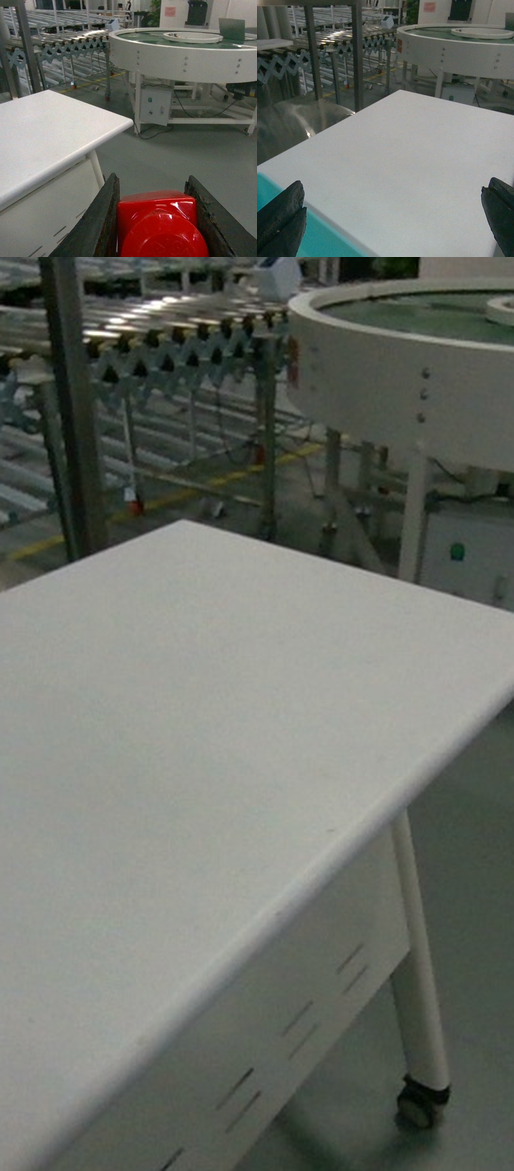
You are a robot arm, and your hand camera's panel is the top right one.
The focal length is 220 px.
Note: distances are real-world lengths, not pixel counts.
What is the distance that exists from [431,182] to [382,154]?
0.146 metres

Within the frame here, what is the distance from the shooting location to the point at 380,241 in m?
0.349

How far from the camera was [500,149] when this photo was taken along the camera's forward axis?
0.587 meters

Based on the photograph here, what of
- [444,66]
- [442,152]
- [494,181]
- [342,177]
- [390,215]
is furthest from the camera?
[444,66]

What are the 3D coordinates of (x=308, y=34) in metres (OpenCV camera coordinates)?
(-0.464, -0.563, 1.326)

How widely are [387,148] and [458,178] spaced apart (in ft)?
0.623

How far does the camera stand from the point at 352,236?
0.353 meters

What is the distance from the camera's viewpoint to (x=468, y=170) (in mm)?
510

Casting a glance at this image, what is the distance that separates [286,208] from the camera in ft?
0.265

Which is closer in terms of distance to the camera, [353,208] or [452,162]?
[353,208]

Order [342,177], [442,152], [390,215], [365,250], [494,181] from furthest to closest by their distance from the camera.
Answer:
[442,152]
[342,177]
[390,215]
[365,250]
[494,181]

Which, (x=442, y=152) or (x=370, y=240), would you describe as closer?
(x=370, y=240)

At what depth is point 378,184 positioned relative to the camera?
461 millimetres

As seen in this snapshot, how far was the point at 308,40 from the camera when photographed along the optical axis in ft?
4.422

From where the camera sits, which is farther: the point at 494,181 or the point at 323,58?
the point at 323,58

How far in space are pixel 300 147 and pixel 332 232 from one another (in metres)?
0.373

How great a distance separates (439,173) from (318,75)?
120.2cm

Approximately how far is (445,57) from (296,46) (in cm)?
112.3

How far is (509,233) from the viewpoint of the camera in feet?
0.288

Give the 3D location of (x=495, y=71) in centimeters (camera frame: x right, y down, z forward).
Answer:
(77.8, -40.3, 160.8)

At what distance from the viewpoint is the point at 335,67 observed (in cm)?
184.8

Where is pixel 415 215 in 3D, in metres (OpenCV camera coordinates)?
(0.053, 0.157, 0.395)

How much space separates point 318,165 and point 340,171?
0.056 meters
